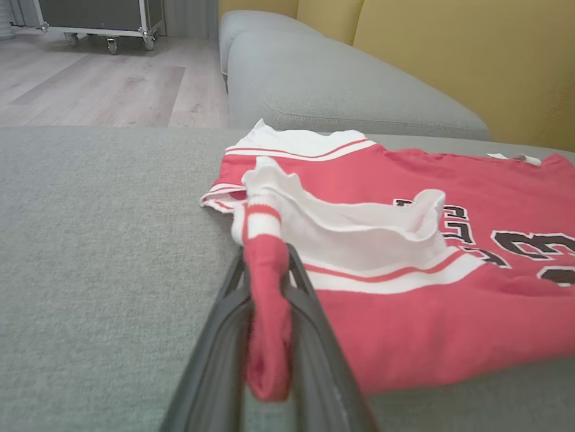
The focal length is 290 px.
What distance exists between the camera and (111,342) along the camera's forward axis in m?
0.129

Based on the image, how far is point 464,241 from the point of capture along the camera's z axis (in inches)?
8.62

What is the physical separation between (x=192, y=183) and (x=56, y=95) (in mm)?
1623

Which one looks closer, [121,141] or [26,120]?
[121,141]

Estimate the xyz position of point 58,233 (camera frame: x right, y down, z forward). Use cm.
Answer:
(-14.7, 1.1, 17.4)

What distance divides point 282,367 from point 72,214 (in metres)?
0.195

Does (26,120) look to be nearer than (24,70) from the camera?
Yes

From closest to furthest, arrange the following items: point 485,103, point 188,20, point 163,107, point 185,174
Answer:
point 185,174
point 485,103
point 163,107
point 188,20

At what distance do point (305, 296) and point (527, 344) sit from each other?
115 mm

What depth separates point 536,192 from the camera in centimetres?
30.1

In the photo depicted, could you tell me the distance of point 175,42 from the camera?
2708 millimetres

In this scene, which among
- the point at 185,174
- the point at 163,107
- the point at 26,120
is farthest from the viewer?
the point at 163,107

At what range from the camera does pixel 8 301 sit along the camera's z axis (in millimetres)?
134

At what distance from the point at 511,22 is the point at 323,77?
463 millimetres

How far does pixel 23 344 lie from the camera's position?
0.120m

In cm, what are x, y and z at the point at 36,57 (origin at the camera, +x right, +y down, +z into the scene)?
(-168.1, -106.9, 181.4)

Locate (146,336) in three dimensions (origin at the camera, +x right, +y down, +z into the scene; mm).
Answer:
(-68, 58, 134)

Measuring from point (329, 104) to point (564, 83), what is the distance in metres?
0.482

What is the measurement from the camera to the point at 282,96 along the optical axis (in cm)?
61.2

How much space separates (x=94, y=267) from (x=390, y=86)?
0.750 metres

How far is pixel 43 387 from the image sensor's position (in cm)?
10.9

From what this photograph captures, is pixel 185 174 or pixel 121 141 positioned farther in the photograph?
pixel 121 141

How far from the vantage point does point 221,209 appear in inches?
8.24
